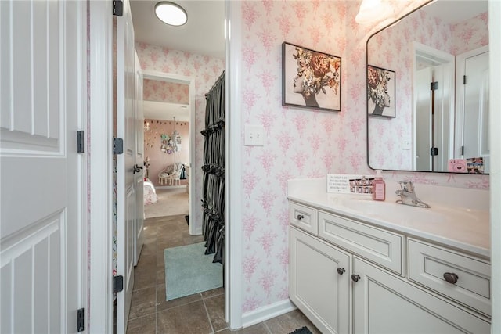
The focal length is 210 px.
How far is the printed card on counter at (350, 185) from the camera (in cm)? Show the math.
Edge pixels: (326, 183), (372, 185)
True size ≈ 31.7 cm
Apparent size = √((372 − 326)² + (185 − 183)²) = 46 px
Depth = focal length × true size / apparent size = 210 × 31.7 / 46 = 144.7 cm
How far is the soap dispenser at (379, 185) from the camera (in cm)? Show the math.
Edge pixels: (378, 169), (378, 201)
True size ≈ 19.2 cm
Apparent size = 201 − 169 = 32 px
Depth = focal length × true size / apparent size = 210 × 19.2 / 32 = 126.0 cm
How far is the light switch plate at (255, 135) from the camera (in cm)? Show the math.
Edge pixels: (254, 125), (254, 146)
True size ≈ 13.1 cm
Apparent size = 146 − 125 = 21 px
Depth = focal length × true size / apparent size = 210 × 13.1 / 21 = 131.0 cm
